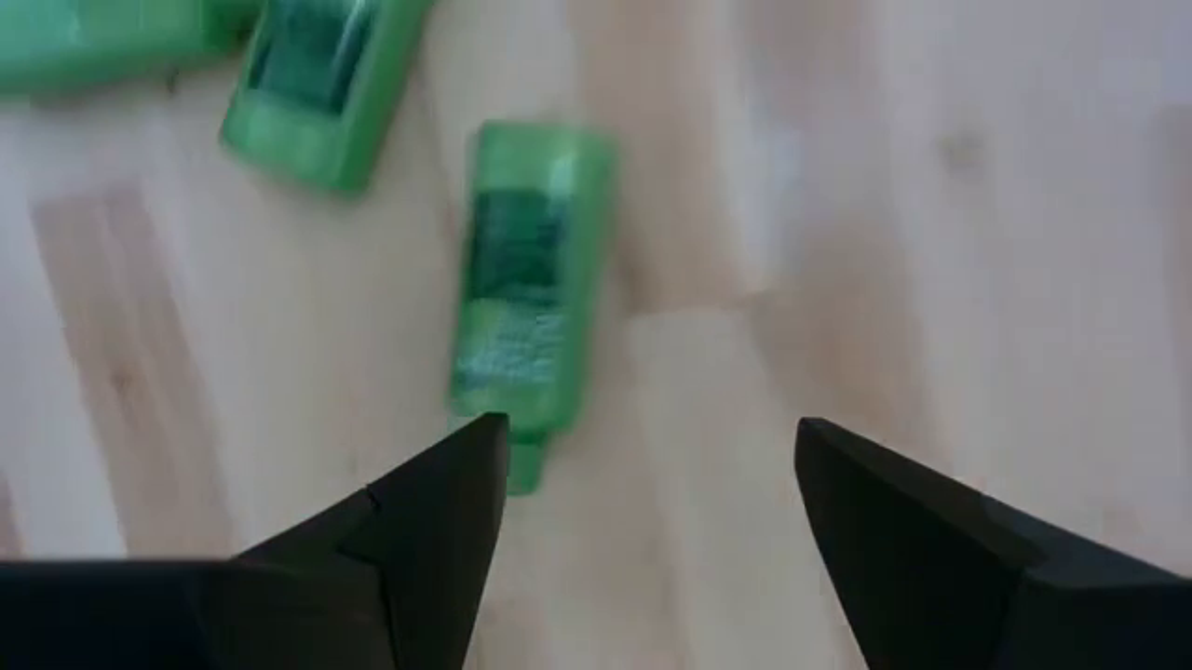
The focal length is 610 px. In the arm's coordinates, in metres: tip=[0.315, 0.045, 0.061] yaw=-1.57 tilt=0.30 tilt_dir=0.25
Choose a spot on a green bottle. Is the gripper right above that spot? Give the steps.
Green bottle: at (526, 296)
Spot straight below the gripper: (651, 381)
Offset right in the picture ≈ -0.034 m
Offset up in the picture ≈ 0.025 m
Picture right, in the arm's axes = (cos(yaw), sin(yaw)) = (cos(-1.57), sin(-1.57)) = (0.001, -1.000)
Picture up, in the arm's axes = (-sin(yaw), cos(yaw)) = (1.000, 0.001)
Move = offset right × picture right + offset up × picture up = -0.034 × (0.001, -1.000) + 0.025 × (1.000, 0.001) = (0.025, 0.034) m
Target = tip + move = (0.315, 0.045) + (0.025, 0.034) = (0.340, 0.079) m
Length of the move = √(0.025² + 0.034²) = 0.042 m
Lined up (within 0.02 m)? 0.042 ≥ 0.02, so no
